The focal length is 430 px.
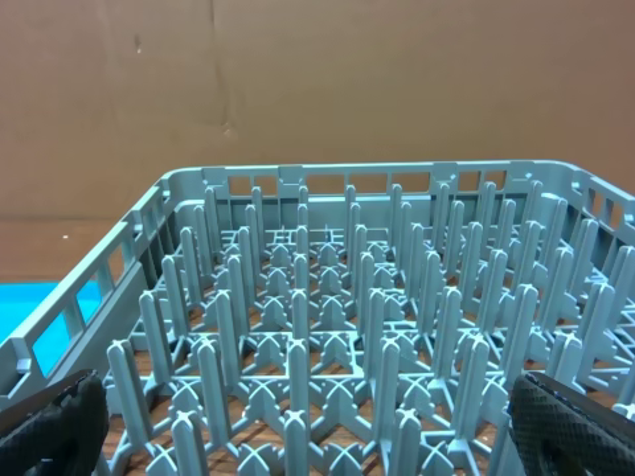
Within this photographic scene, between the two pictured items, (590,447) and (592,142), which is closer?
(590,447)

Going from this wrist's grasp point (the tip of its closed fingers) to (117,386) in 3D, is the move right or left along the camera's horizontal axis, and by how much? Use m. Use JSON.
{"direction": "left", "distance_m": 0.118}

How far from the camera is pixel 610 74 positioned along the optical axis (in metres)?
0.541

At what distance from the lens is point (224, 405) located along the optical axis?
26.7 cm

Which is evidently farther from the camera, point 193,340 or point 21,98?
point 21,98

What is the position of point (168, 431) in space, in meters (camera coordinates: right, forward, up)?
(-0.101, 0.288, -0.131)

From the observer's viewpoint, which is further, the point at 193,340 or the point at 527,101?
the point at 527,101

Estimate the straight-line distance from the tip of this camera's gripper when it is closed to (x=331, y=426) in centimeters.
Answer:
21.7

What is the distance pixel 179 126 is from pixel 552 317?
49.4 cm

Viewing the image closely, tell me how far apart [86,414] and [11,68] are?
0.643m

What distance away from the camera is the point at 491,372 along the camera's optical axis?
322 millimetres

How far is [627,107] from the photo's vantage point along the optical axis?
55.9 centimetres

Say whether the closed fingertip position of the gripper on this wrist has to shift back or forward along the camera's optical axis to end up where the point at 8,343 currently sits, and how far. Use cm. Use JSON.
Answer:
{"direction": "forward", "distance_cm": 13.9}

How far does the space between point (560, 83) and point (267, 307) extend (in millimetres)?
468

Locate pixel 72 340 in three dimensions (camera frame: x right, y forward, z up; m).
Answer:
(-0.170, 0.292, -0.071)

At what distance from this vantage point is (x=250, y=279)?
1.411 ft

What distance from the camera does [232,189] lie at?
54.0 centimetres

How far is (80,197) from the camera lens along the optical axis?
2.071ft

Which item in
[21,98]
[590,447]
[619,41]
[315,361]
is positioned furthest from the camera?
[21,98]

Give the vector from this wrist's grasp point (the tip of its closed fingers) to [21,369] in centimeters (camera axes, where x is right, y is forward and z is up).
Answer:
(-16.6, 14.4, -4.1)

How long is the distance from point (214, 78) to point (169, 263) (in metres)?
0.313

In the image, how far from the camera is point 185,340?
363mm

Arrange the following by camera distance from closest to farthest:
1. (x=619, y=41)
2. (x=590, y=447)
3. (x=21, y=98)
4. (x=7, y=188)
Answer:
(x=590, y=447), (x=619, y=41), (x=21, y=98), (x=7, y=188)

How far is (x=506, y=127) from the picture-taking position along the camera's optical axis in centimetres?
57.4

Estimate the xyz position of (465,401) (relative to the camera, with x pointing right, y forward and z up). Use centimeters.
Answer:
(9.1, 26.5, -10.0)

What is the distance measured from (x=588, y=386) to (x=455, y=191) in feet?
0.862
